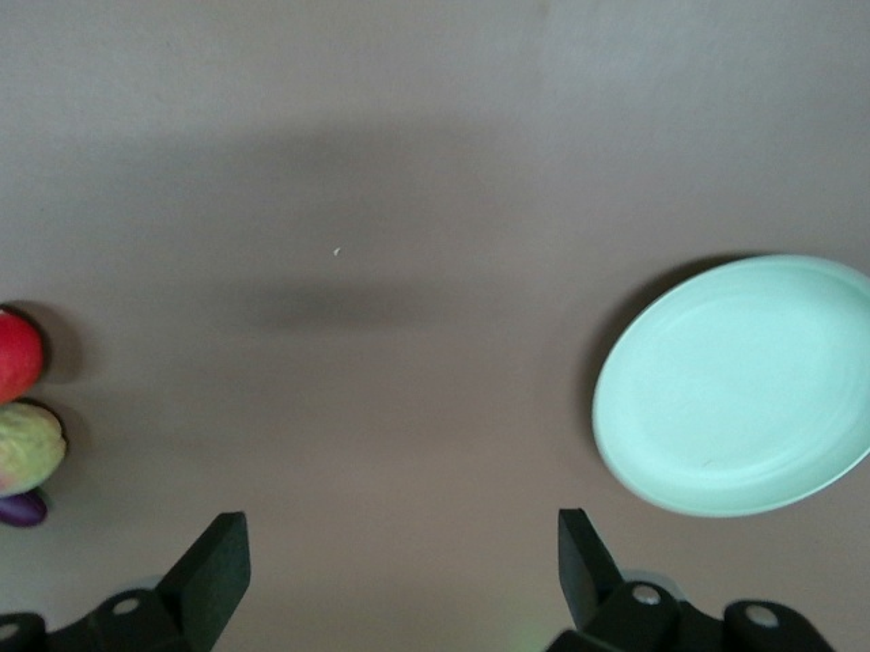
how far ahead of the gripper tips is the green plate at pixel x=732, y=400 along its axis
(1) 251 millimeters
(2) 413 millimeters
(3) 680 millimeters
1
how far forward must the claw go to be level with the red fruit at pixel x=19, y=338
(1) 151 millimeters
(2) 254 millimeters
(3) 428 millimeters
(4) 90 millimeters
2
image from the wrist: is it up or down to get on the red fruit at pixel x=19, y=338
(1) down
(2) up
2
Left or right: which way must the jaws travel to line up with the green plate?
(1) left
(2) right
2
